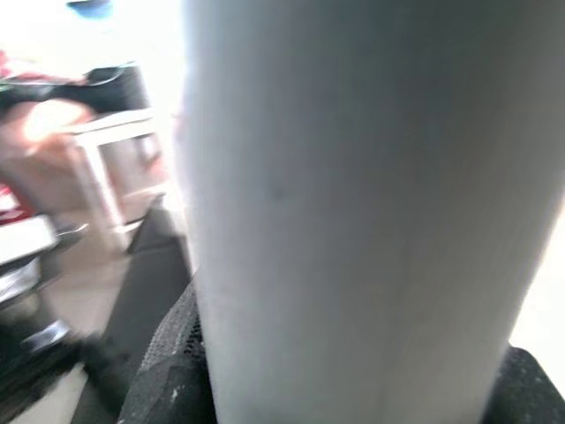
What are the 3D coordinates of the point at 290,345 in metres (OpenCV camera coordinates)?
(0.001, 0.022, 0.057)

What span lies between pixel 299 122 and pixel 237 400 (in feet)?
0.154

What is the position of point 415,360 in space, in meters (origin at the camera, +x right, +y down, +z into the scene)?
(0.021, 0.024, 0.057)

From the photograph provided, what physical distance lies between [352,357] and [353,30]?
0.047 m

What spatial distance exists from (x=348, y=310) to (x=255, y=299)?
0.014 metres

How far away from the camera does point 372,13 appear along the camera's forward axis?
3.9 centimetres

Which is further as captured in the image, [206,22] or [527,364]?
[527,364]

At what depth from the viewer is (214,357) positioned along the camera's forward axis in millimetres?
61

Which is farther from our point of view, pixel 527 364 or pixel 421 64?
pixel 527 364

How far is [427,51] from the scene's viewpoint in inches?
1.57

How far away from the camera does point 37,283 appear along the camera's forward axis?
0.123 meters

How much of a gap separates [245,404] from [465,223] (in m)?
0.045

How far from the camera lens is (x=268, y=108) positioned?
0.045 m

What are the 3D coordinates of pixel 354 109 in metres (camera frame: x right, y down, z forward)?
(0.009, -0.012, 0.043)

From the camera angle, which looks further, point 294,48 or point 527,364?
point 527,364

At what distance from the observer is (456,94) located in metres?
0.041

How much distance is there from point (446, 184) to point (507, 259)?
0.017 metres

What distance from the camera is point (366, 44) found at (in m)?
0.040

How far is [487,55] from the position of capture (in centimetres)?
4.0

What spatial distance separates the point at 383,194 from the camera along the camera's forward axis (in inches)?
1.81
